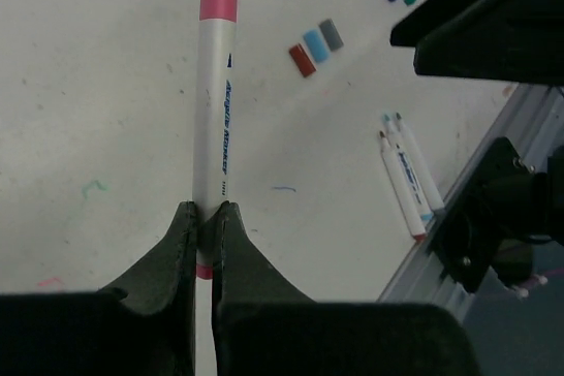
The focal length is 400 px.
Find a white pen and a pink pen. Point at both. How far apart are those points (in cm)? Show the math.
White pen: pixel (425, 178), depth ≈ 40.9 cm
Pink pen: pixel (218, 13), depth ≈ 12.9 cm
Difference in the image plane ≈ 21.1 cm
Depth difference = 40.9 − 12.9 = 28.0 cm
Total distance = √(difference in the image plane² + depth difference²) = √(21.1² + 28.0²) = 35.1 cm
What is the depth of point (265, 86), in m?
0.350
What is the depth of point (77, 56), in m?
0.278
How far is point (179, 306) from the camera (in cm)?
6.1
